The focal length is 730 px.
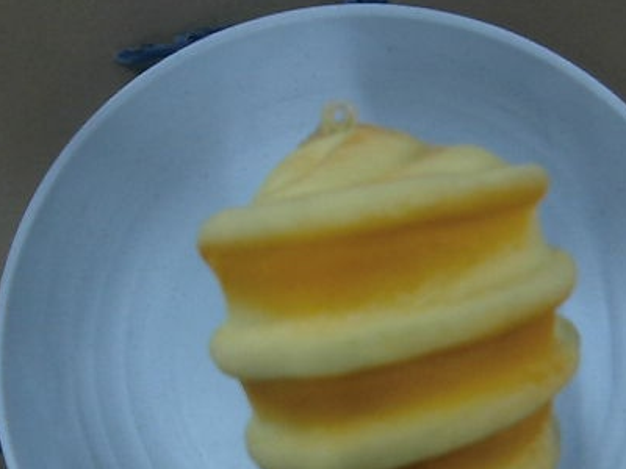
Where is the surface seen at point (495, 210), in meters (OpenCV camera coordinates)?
(0.027, -0.004, 0.108)

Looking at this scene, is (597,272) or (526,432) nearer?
(526,432)

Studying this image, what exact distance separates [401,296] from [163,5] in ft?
0.462

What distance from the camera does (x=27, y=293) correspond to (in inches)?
7.84

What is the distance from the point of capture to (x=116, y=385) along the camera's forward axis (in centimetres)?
21.5

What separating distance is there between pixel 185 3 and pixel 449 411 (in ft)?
0.494

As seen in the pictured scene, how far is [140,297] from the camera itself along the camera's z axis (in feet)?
0.703

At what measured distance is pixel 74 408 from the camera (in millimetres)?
211

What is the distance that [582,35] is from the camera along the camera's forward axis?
0.202 meters

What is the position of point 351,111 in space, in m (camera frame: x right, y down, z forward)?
(0.011, -0.034, 0.201)

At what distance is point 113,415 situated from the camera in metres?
0.215

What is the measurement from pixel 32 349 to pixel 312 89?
104mm

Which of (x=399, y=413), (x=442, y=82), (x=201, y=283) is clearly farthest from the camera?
(x=201, y=283)

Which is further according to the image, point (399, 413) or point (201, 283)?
point (201, 283)

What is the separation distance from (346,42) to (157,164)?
6.1 cm

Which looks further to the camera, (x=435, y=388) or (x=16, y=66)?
(x=16, y=66)

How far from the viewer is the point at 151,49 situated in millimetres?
212

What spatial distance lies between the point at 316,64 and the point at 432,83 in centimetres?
3.1

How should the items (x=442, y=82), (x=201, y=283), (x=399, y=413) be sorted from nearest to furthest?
(x=399, y=413), (x=442, y=82), (x=201, y=283)

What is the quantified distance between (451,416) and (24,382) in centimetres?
14.0

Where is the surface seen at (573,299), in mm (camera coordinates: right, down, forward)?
(75, 19, 206)

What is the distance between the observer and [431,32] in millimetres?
179

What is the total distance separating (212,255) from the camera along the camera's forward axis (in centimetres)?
11.5
